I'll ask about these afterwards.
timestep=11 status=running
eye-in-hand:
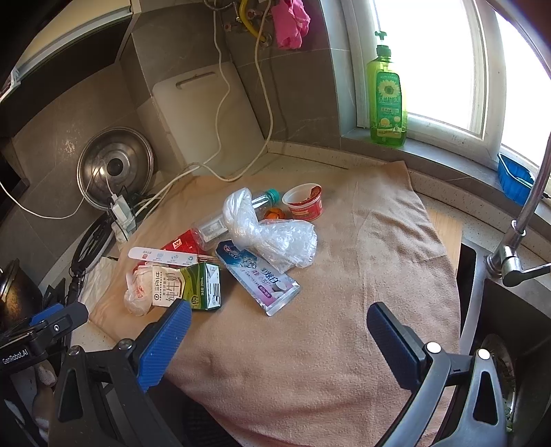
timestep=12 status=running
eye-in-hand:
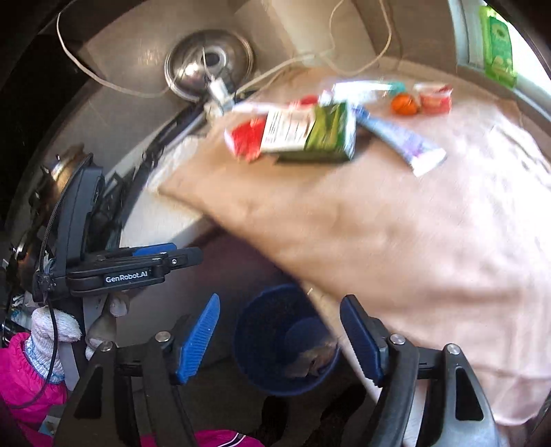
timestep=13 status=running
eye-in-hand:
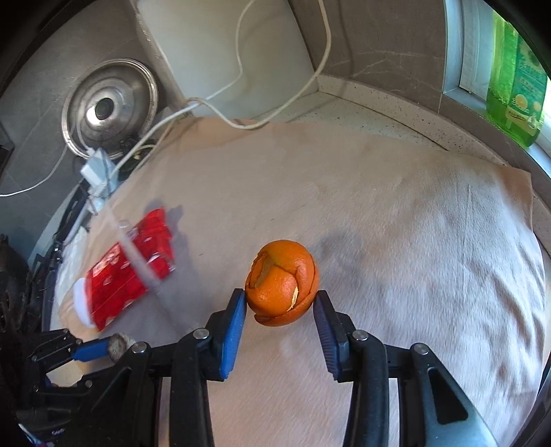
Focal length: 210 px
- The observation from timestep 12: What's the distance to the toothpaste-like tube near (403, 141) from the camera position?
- 192 millimetres.
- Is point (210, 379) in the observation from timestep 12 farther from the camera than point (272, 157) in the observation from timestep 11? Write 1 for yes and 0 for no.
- 1
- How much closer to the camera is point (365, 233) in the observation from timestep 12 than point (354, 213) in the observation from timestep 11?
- 198 millimetres.
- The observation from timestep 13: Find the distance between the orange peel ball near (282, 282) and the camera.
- 110 millimetres.
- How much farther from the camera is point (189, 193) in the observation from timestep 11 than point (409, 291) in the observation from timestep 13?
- 413 millimetres.
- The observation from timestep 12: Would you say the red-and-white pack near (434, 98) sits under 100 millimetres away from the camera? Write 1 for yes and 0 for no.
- 0
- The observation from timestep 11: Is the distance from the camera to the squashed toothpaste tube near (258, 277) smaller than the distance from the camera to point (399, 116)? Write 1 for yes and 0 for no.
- 1
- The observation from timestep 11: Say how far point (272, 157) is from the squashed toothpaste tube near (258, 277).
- 484 millimetres.
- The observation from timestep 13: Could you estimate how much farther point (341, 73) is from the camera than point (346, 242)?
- 137 millimetres.
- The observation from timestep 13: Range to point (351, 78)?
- 309 millimetres.
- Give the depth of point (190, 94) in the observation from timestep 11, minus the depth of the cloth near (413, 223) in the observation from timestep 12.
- 307 millimetres.
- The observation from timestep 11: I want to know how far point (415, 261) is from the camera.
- 266 millimetres.
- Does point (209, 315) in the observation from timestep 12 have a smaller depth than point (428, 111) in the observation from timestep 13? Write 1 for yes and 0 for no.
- 1
